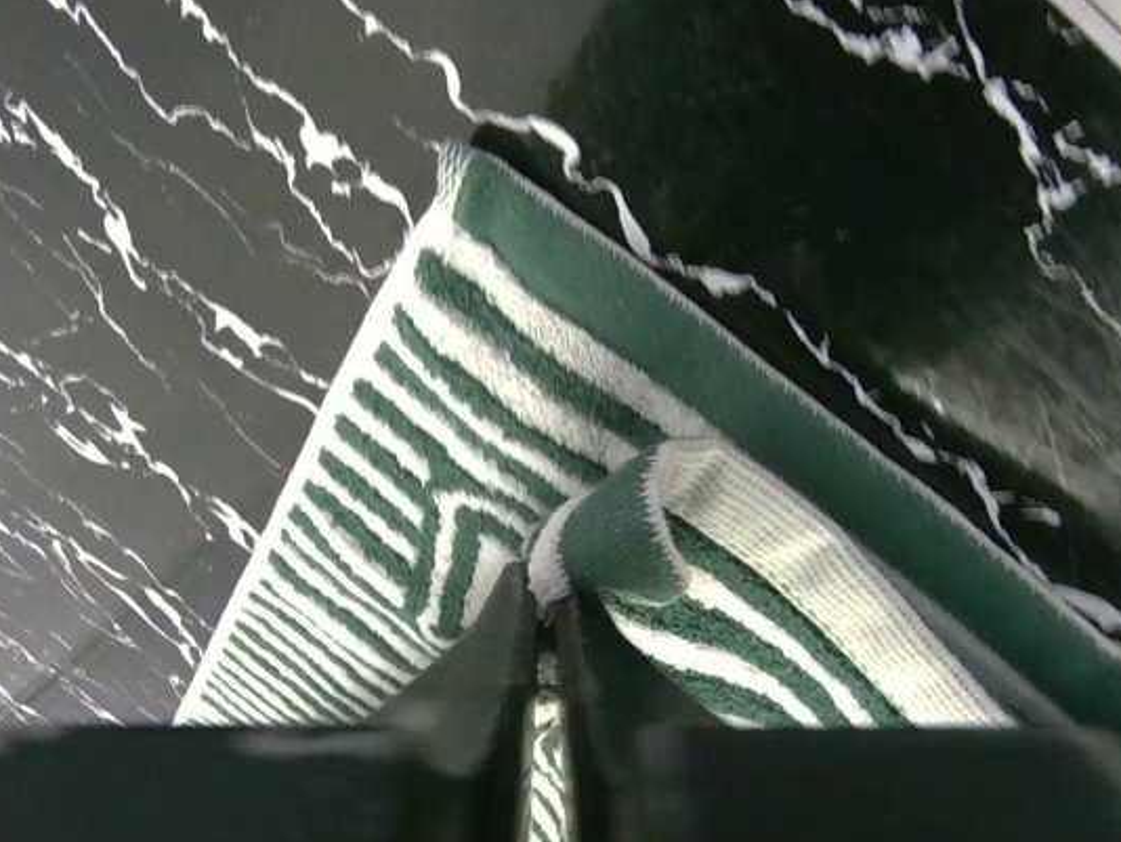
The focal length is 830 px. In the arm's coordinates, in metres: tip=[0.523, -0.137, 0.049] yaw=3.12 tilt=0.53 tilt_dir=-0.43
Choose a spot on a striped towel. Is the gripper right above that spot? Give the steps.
Striped towel: at (536, 404)
Where the gripper would land: (620, 478)
Error right in the picture ≈ -0.020 m
Error up in the picture ≈ 0.013 m
Picture right, in the arm's axes = (cos(yaw), sin(yaw)) = (cos(3.12), sin(3.12)) = (-1.000, 0.022)
Picture up, in the arm's axes = (-sin(yaw), cos(yaw)) = (-0.022, -1.000)
Move = error right · picture right + error up · picture up = -0.020 · (-1.000, 0.022) + 0.013 · (-0.022, -1.000) = (0.020, -0.013) m
New position = tip + move = (0.523, -0.137) + (0.020, -0.013) = (0.543, -0.150) m
Length of the move = √(0.020² + (-0.013)²) = 0.024 m
Lined up (within 0.02 m)? 0.024 ≥ 0.02, so no
